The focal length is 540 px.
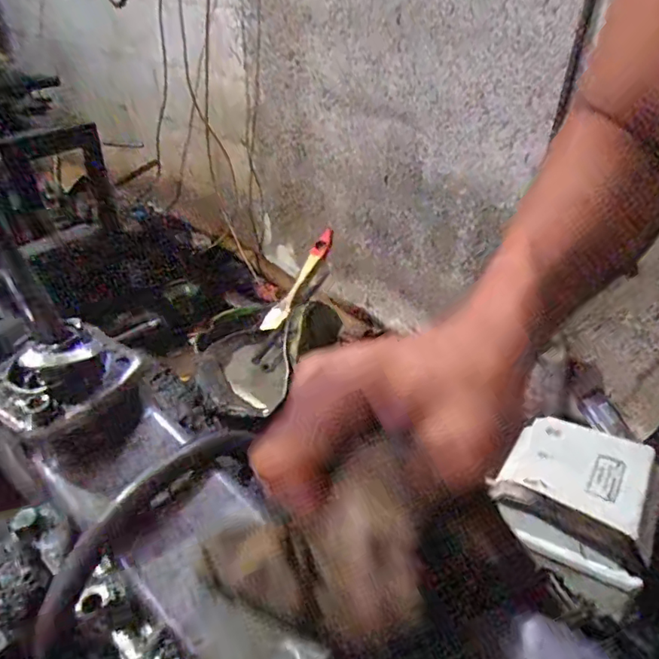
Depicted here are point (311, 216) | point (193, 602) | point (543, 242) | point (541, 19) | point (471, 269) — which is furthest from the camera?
point (311, 216)

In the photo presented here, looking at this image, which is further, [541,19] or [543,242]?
[541,19]

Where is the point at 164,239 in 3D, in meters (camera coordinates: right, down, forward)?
(-0.645, -0.350, 2.106)

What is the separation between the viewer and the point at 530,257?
0.27m

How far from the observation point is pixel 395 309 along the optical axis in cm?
164.0

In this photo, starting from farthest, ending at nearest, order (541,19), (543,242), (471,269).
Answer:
1. (471,269)
2. (541,19)
3. (543,242)

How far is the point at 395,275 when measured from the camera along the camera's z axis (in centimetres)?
160.2

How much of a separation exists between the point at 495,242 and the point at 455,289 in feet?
0.85

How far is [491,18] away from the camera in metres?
1.13

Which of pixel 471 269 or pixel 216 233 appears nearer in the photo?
pixel 471 269

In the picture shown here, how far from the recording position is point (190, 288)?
1860mm

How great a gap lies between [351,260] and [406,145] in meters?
0.40

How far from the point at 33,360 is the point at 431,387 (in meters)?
0.16

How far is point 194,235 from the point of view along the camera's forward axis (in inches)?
83.33

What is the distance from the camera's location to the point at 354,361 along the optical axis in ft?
0.71

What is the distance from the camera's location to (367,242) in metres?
1.60

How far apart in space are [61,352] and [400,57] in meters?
1.28

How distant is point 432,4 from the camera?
121.4 cm

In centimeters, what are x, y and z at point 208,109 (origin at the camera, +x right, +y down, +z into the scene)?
(-40.3, -73.5, 180.7)

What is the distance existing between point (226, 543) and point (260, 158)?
5.090ft

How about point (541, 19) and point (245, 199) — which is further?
point (245, 199)

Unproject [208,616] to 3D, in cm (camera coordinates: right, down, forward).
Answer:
(-4.5, 10.6, 19.8)

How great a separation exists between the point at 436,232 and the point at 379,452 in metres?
1.31
